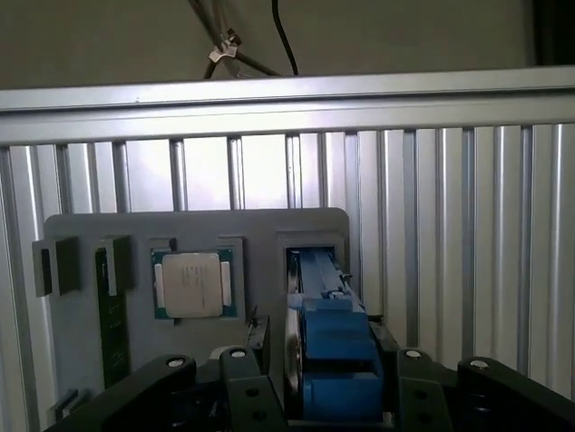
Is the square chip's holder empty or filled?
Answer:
Filled
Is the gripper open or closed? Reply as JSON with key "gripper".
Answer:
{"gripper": "open"}
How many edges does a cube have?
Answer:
A cube has 12 edges.
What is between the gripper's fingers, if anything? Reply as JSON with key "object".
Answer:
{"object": "blue object"}
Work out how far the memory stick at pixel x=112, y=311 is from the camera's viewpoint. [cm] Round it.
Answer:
23
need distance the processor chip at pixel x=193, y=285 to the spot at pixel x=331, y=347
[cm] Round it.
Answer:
15
